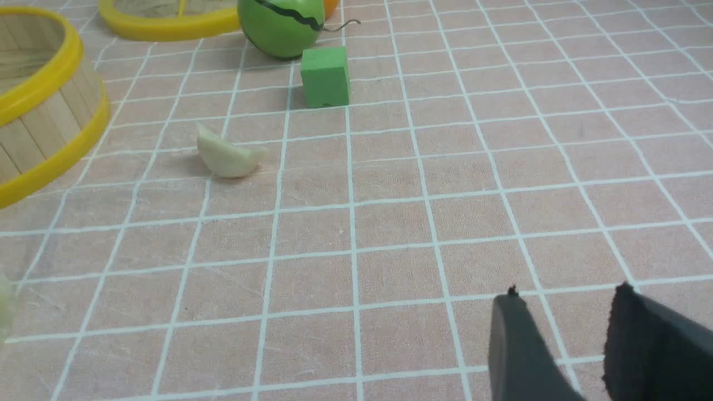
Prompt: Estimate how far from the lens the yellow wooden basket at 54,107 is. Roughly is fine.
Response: About 358 millimeters.

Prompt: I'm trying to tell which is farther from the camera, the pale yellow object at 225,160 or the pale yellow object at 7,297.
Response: The pale yellow object at 225,160 is deeper.

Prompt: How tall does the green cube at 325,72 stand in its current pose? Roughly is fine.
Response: It stands 35 millimeters high.

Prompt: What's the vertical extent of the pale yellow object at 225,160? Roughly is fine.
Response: It stands 29 millimeters high.

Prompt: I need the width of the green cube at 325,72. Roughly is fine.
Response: Somewhere near 37 millimeters.

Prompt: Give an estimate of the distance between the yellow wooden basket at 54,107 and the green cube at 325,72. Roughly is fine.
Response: Close to 193 millimeters.

